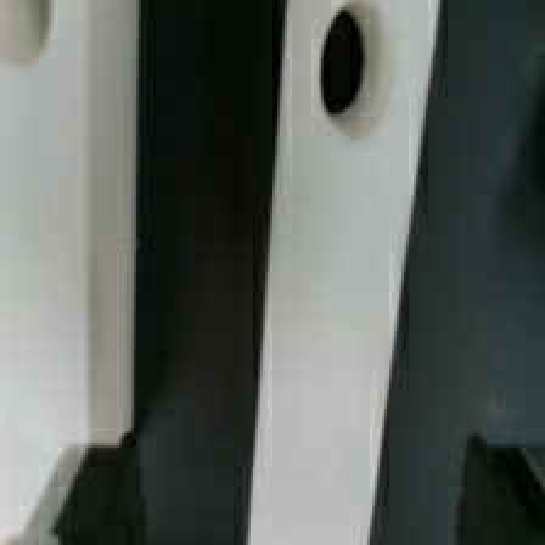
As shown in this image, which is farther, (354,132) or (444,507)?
(444,507)

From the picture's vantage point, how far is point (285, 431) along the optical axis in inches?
3.73

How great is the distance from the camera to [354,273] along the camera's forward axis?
89 mm

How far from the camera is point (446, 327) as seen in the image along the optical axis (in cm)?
12.2

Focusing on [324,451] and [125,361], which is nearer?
[324,451]

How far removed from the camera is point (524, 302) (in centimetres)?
12.1

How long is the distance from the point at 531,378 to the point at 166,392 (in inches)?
4.67

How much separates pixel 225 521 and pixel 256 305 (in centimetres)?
4.6

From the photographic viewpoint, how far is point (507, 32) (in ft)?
0.35

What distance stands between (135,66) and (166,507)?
82 millimetres

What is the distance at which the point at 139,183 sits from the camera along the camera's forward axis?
0.377 ft

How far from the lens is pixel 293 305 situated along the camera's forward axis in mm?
90

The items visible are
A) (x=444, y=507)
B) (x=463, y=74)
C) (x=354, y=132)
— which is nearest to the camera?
(x=354, y=132)

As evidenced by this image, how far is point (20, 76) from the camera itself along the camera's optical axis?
83 millimetres

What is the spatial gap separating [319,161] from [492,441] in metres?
0.09

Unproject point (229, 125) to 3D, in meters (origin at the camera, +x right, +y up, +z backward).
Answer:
(-0.014, 0.023, -0.112)

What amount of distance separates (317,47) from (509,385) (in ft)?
0.31

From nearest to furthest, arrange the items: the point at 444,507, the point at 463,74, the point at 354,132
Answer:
the point at 354,132, the point at 463,74, the point at 444,507

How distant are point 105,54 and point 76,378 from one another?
45mm

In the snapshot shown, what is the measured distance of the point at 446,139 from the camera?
0.11m

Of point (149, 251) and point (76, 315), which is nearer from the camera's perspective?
point (76, 315)

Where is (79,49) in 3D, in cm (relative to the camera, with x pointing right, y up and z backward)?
(-4.2, 2.6, -8.2)

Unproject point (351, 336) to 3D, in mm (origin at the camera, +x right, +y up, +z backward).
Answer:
(18, -9, -91)
